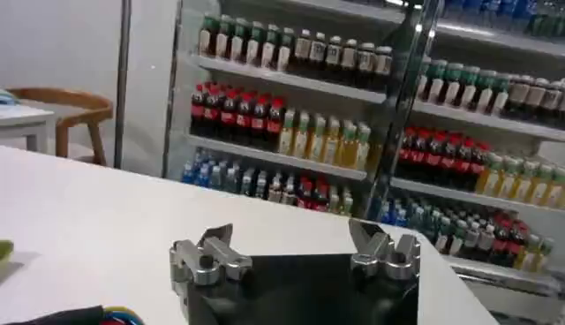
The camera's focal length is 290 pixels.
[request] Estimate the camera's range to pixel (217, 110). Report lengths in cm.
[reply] about 134.7 cm
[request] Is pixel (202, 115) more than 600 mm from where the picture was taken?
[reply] yes
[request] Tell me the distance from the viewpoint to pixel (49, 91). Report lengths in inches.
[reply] about 65.2 in
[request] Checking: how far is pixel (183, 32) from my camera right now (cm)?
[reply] about 119.8 cm
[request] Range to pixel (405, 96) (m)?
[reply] about 1.180 m
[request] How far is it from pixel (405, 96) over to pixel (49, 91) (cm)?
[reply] about 190.4 cm
